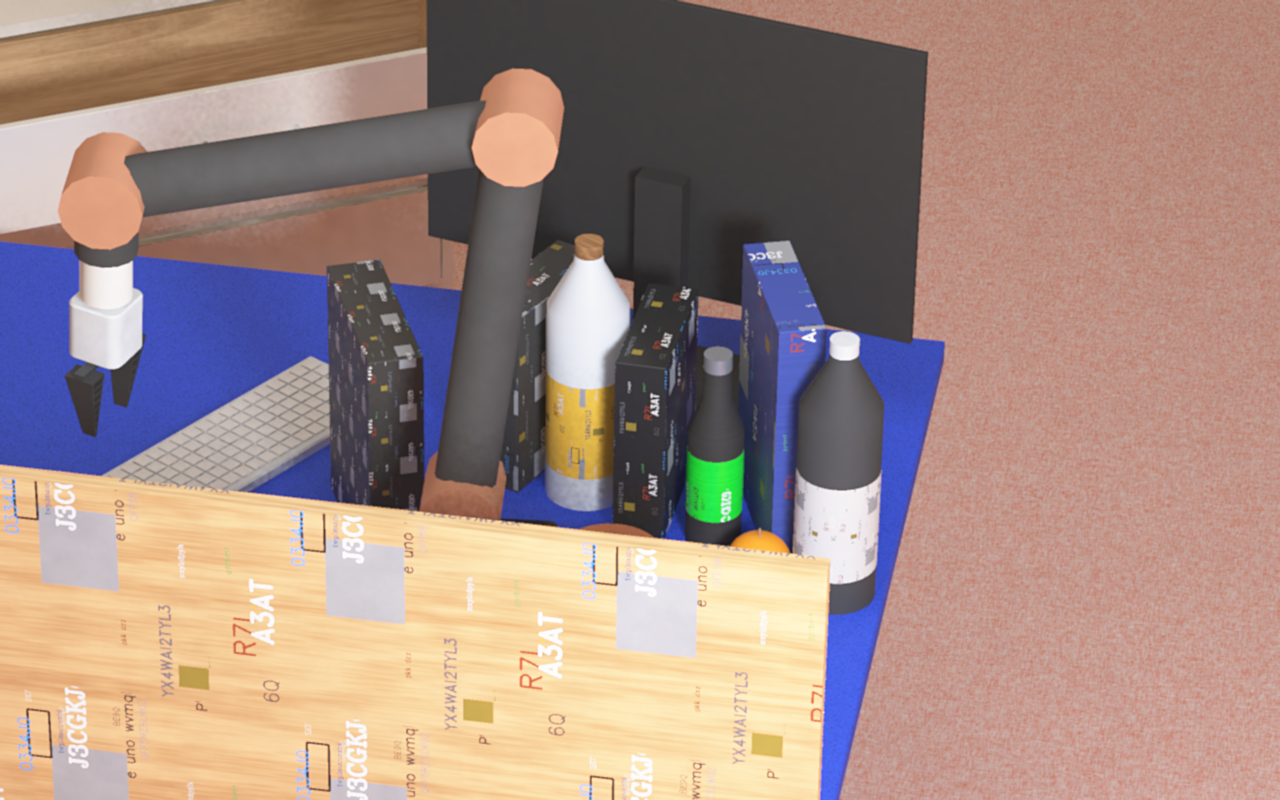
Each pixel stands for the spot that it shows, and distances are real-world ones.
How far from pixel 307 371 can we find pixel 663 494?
0.51 metres

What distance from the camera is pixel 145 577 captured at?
459.6cm

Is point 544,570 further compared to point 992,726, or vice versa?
point 992,726

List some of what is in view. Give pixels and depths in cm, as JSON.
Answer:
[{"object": "bottle", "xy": [840, 474], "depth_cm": 506.1}]

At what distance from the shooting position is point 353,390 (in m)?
5.13

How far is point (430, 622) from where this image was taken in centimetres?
456.6

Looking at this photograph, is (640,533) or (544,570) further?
(640,533)

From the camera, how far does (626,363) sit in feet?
16.91

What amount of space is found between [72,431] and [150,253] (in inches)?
32.73

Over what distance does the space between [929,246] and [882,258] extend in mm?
1883

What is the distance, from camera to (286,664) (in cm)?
462.1

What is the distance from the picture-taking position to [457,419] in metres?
4.91

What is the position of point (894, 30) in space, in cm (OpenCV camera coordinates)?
(40.2, -58.3, 777.4)

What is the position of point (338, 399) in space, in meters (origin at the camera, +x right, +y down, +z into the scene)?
(-0.320, -0.001, 5.229)

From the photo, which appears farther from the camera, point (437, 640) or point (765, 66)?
point (765, 66)

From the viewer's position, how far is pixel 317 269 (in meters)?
6.35

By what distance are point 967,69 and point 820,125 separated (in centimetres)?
242.5

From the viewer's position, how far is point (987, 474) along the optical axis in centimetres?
668.4
